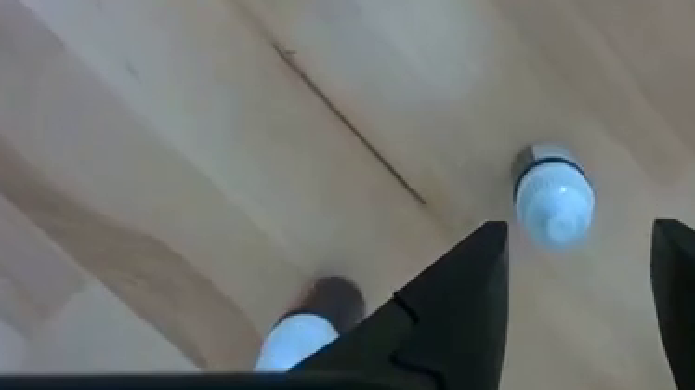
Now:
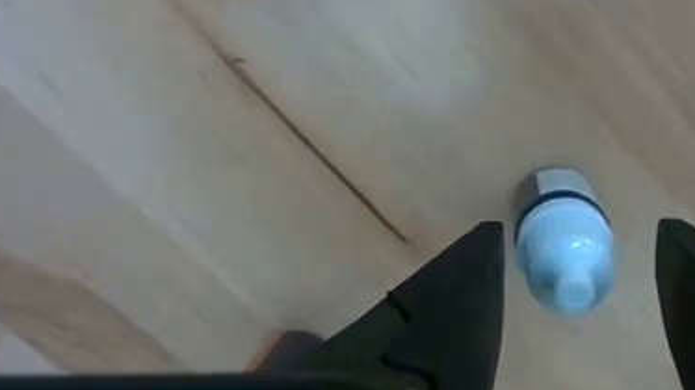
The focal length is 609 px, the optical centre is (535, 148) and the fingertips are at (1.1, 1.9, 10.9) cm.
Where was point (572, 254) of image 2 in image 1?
[560, 199]
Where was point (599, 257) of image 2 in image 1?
[581, 202]
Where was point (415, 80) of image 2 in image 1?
[434, 72]
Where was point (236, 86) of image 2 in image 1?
[287, 73]
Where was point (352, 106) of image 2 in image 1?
[382, 92]
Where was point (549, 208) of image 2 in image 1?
[541, 170]
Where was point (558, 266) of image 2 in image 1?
[549, 210]
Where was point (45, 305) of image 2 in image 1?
[124, 256]
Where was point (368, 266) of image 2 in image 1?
[392, 224]
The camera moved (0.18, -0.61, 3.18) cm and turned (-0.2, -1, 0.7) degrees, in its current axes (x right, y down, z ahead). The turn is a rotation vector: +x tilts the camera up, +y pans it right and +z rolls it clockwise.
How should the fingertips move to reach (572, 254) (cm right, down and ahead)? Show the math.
Match in image 1: (560, 199)
Lens distortion: small
Without the rotation = (560, 199) rotated by (0.2, 1, -0.7) degrees = (571, 197)
Disparity in y = 197 − 254 = -57 px
Pixels from centre = 197 − 148 = 49 px
Depth = (focal length × move down − pixels from centre × move ahead) / disparity = (609 × (-0.61) − 49 × 3.18) / (-57) = (-371.49 − 155.82) / (-57) = -527.31 / (-57) = 9.3 cm
Right of the camera = (x − centre x) × depth / focal length = (572 − 535) × 9.3 / 609 = 0.6 cm
Down from the camera = (y − centre y) × depth / focal length = (254 − 148) × 9.3 / 609 = 1.6 cm
Offset = (right, down, depth) − fingertips = (0.6, 1.6, 9.3) − (1.1, 1.9, 10.9) = (-0.5, -0.3, -1.6) cm
Would closing now pinch that exact spot? yes
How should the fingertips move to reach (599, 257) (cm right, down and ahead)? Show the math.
Match in image 1: (581, 202)
Lens distortion: small
Without the rotation = (581, 202) rotated by (0.2, 1, -0.7) degrees = (592, 199)
Disparity in y = 199 − 257 = -58 px
Pixels from centre = 199 − 148 = 51 px
Depth = (focal length × move down − pixels from centre × move ahead) / disparity = (609 × (-0.61) − 51 × 3.18) / (-58) = (-371.49 − 162.18) / (-58) = -533.67 / (-58) = 9.2 cm
Right of the camera = (x − centre x) × depth / focal length = (599 − 535) × 9.2 / 609 = 1.0 cm
Down from the camera = (y − centre y) × depth / focal length = (257 − 148) × 9.2 / 609 = 1.6 cm
Offset = (right, down, depth) − fingertips = (1.0, 1.6, 9.2) − (1.1, 1.9, 10.9) = (-0.1, -0.3, -1.7) cm
Would closing now pinch that exact spot? yes
